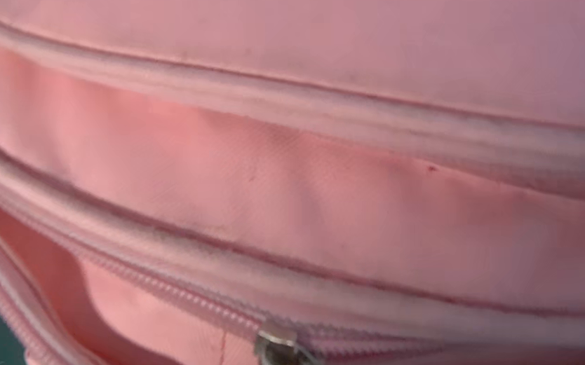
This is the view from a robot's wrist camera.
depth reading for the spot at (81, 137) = 10.4 cm
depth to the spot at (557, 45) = 8.9 cm
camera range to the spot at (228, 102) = 9.5 cm
